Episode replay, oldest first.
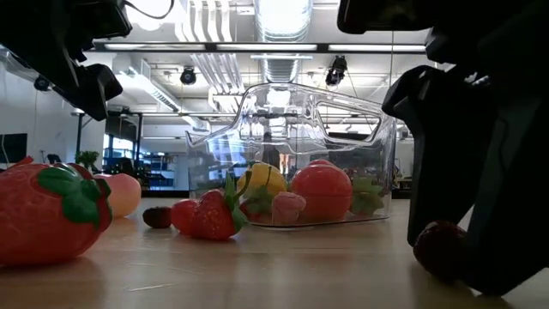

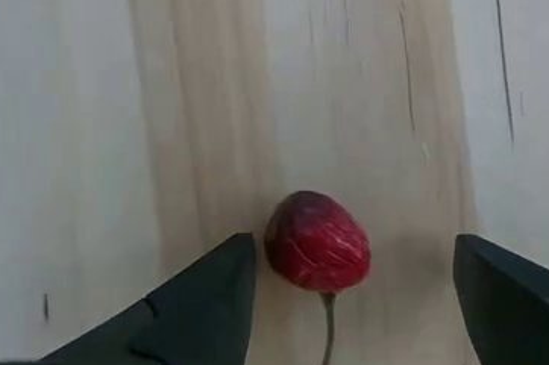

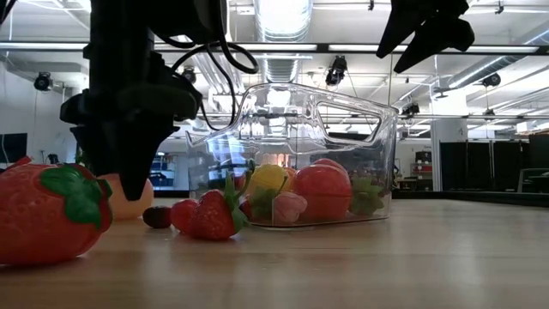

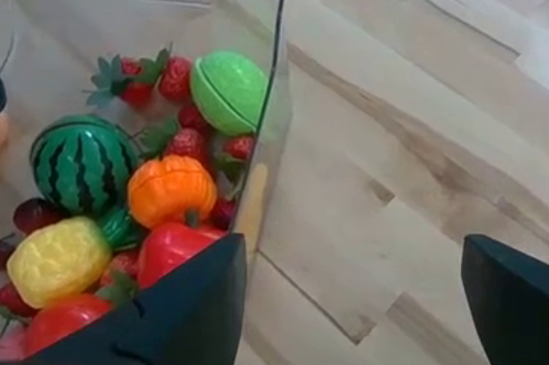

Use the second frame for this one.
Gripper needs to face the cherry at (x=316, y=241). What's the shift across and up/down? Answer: 0.5 in to the left, then 0.4 in up
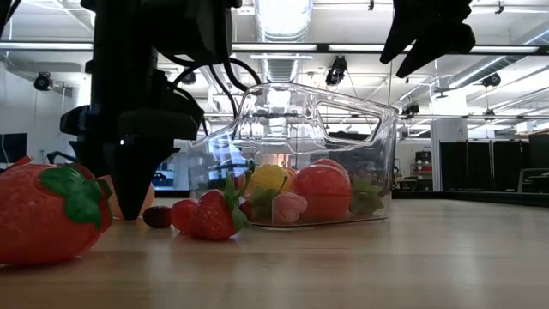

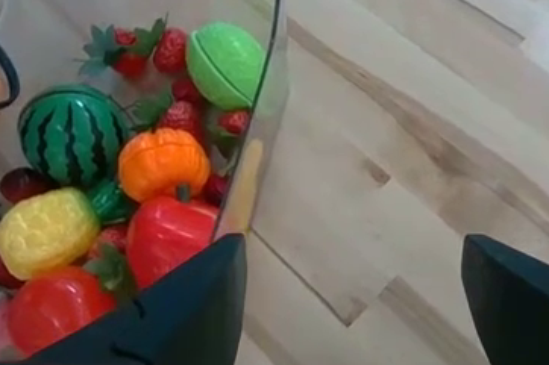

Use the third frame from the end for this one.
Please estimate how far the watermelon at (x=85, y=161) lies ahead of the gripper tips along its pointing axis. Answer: 7.0 in
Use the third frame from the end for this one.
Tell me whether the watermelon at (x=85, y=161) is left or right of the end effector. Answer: Left
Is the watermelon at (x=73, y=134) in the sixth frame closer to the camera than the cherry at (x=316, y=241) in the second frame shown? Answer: No
